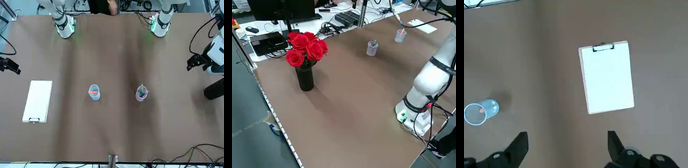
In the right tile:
(1) how far is the surface at [605, 72] from the white clipboard at pixel [607, 77] in real life
Solution: Roughly 2.5 centimetres in a straight line.
(2) how far is the surface at [679, 101] from the surface at [486, 113] in real life
Solution: Roughly 85.1 centimetres in a straight line.
(3) how far is the surface at [535, 87] from the surface at [507, 75] in real life
Solution: Roughly 13.5 centimetres in a straight line.
(4) how far is the surface at [480, 156] from the surface at [548, 77] in real life
Solution: Roughly 50.3 centimetres in a straight line.
(5) What's the camera's distance to the surface at [605, 72]?
Solution: The camera is 61.6 centimetres from the surface at [605, 72].
(6) 100 centimetres: is the white clipboard at pixel [607, 77] farther than that from the camera? Return a boolean.
Solution: False
(7) Estimate how far from the lens the surface at [548, 77] is.
Solution: Somewhere near 61.4 centimetres.
(8) Would the surface at [535, 87] be more than 80 centimetres from the camera in this shot? Return a boolean.
Solution: False
